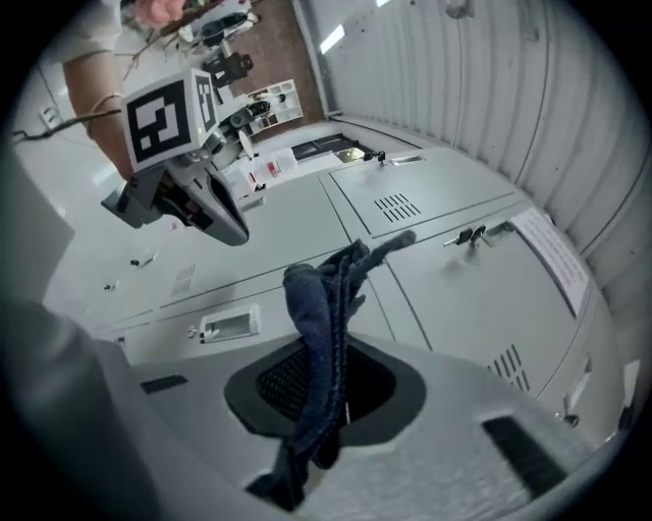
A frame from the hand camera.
[request] which of the cloth at (321, 306) and point (283, 191) does the camera see from farther away
[reply] point (283, 191)
[request] Is point (327, 290) less than 40 millimetres from the camera?
[reply] No.
[request] Measure the straight-line distance from point (327, 290) to point (345, 286). Give it in mm. Leave out the unit.
[reply] 12
[request] Length of the straight line joining the cloth at (321, 306) and point (321, 349), in mm? Leave out the unit.
[reply] 25
[request] What is the distance between the camera and point (321, 349), in mm? Leave out the unit.
[reply] 80
[request] Estimate the distance from the camera to point (348, 117). Give it in mm. Leave out the unit.
[reply] 2620
[request] Quick one: depth of point (303, 147), in mm? Leave out the unit.
[reply] 2987
[request] camera to point (288, 127) distance pls
Give it in mm. Leave out the unit.
[reply] 3245
